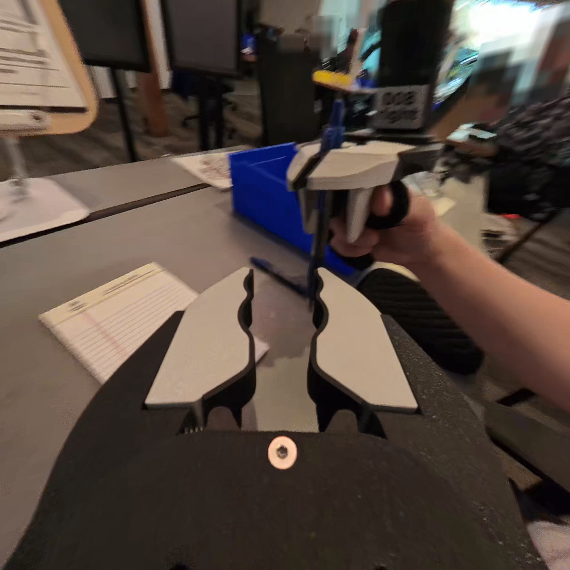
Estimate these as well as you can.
The depth at the point at (558, 492) is 362 millimeters.
The z-distance from the camera to the point at (563, 128) is 1411 millimeters.
The actual distance between the point at (558, 492) and the point at (382, 427) is close to 568 millimeters.
